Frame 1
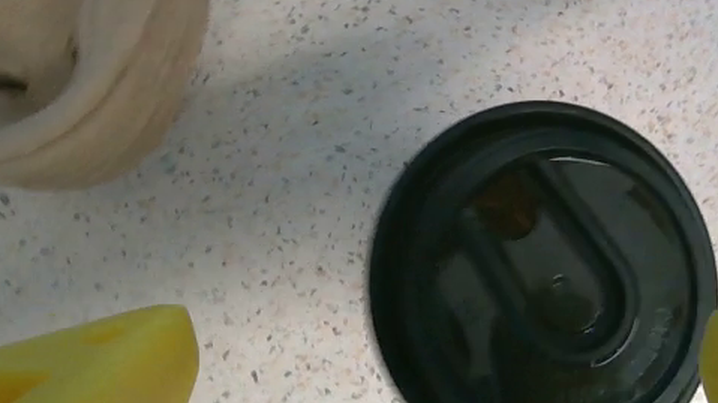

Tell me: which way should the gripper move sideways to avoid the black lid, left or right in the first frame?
left

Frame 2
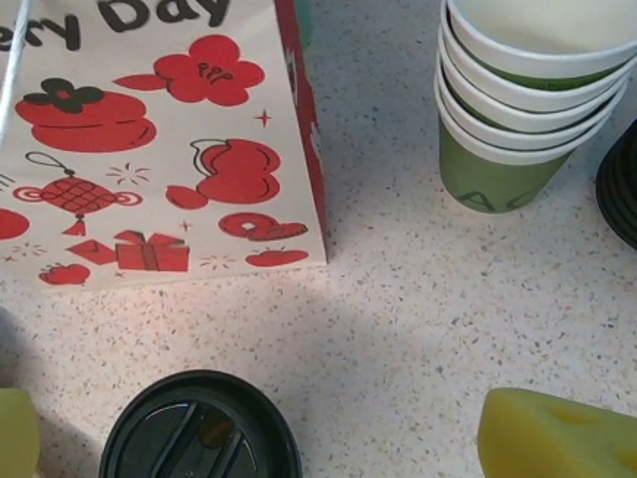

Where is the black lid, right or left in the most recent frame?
left

